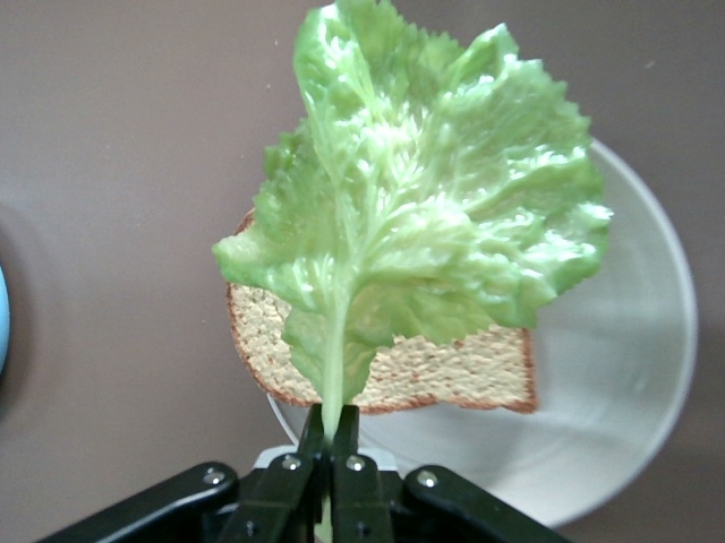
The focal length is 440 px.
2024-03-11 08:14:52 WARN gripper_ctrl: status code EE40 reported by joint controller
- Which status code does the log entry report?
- Status code EE40
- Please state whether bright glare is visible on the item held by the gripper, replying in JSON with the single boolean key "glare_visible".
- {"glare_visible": true}
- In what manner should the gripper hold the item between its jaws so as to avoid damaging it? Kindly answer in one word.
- Gently
- Estimate the camera's range to the spot at pixel (86, 201).
- Approx. 30.8 centimeters.
- Please verify whether the lens is less than 47 centimeters from the bread slice near (453, 373).
- Yep.
- Find the distance between the beige plate near (634, 373) and the camera.
- Approx. 18.1 centimeters.
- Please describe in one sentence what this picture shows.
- A black gripper holds a green lettuce leaf by its stem above a slice of bread and a round whitish plate on a brownish-grey surface.
- With the lettuce leaf near (420, 226) as zero, what's the depth of the spot at pixel (198, 98)?
- Approx. 14.1 centimeters.
